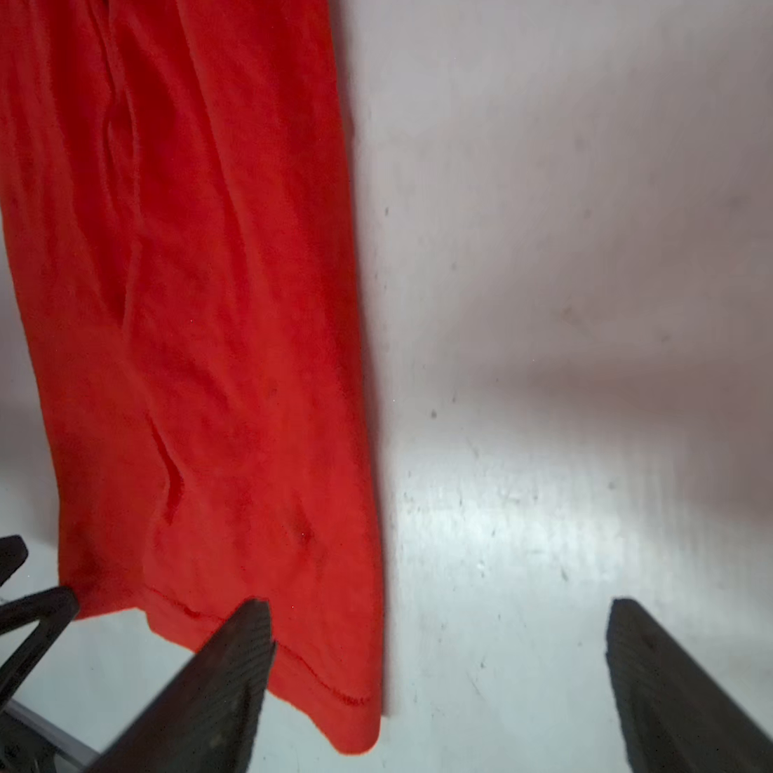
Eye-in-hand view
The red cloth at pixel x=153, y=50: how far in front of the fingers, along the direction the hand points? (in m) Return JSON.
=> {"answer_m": 0.15}
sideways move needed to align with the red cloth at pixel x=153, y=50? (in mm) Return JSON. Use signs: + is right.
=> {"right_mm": -105}
